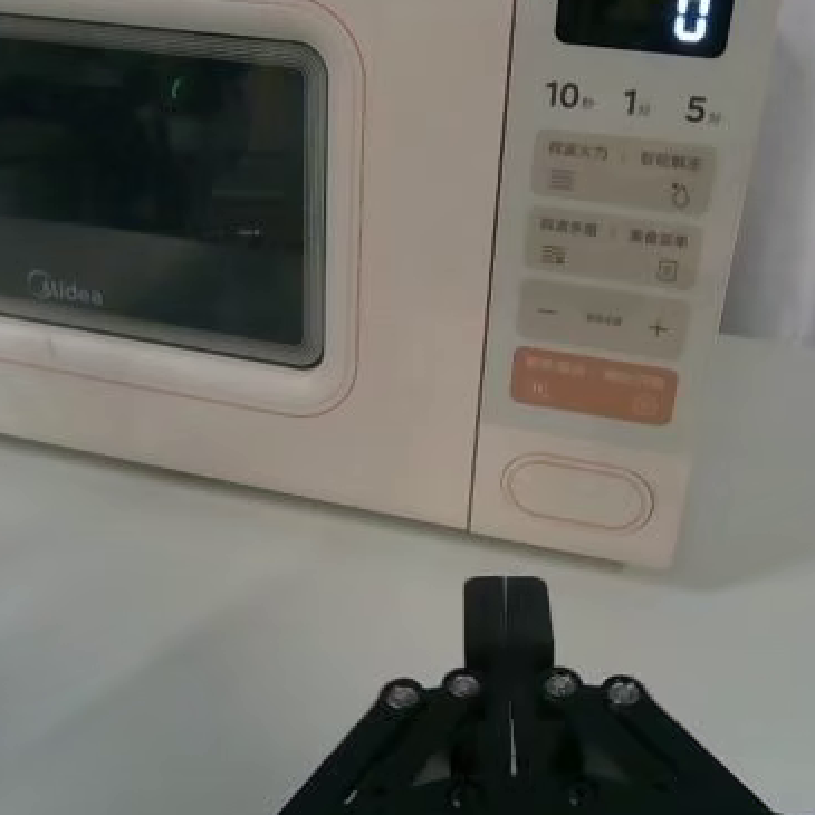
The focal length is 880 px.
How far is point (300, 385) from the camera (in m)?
0.35
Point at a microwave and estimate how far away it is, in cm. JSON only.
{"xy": [300, 166], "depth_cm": 31.8}
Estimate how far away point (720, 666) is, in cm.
31.5
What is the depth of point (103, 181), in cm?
33.9
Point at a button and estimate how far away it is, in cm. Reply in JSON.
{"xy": [559, 490], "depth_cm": 33.6}
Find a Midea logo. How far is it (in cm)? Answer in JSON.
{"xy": [48, 289], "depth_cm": 36.4}
